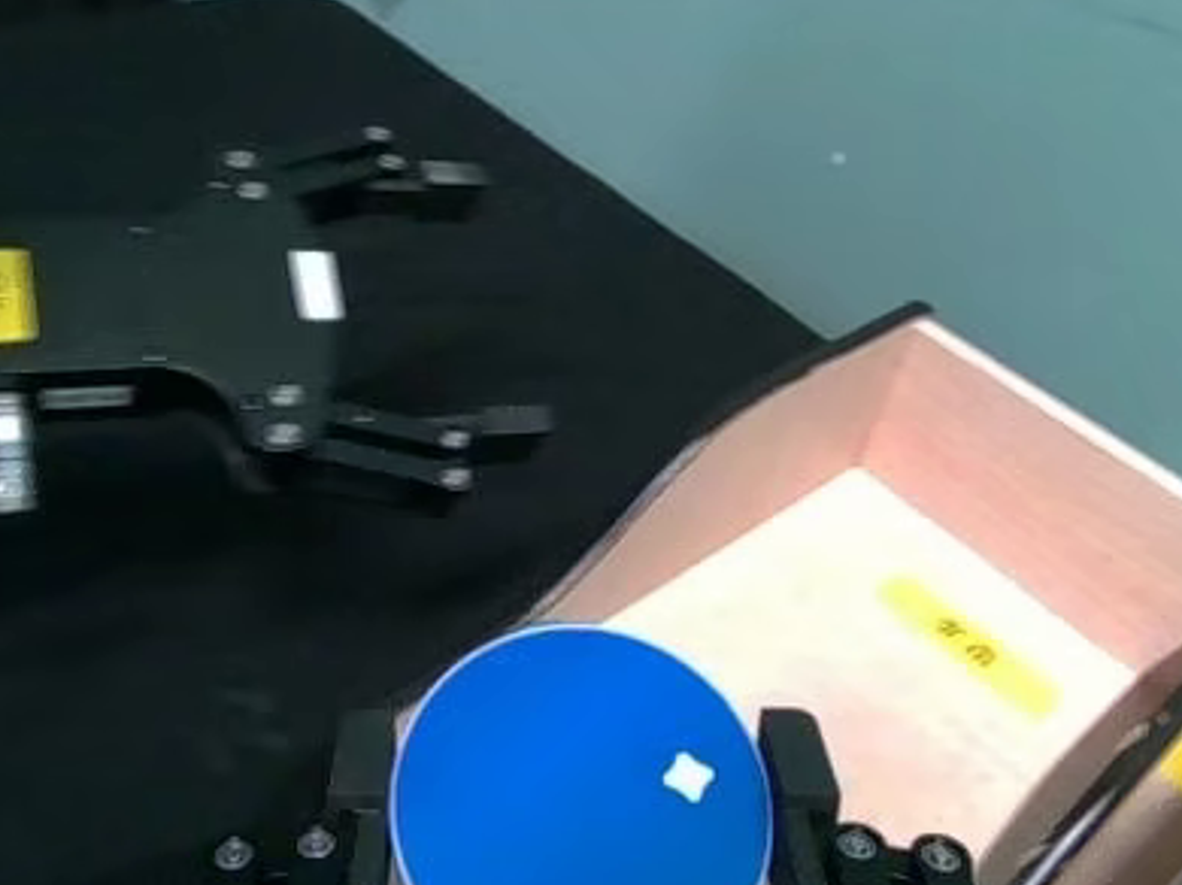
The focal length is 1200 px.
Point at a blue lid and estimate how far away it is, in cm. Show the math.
Location: (580, 813)
Edges: (392, 810), (768, 810)
Apparent span = 768 - 392 = 376 px
True span ≈ 4.7 cm
Depth = focal length × true span / apparent span = 1200 × 4.7 / 376 = 15.0 cm
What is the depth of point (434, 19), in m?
0.709
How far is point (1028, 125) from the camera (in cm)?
44.9
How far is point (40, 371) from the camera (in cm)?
26.2
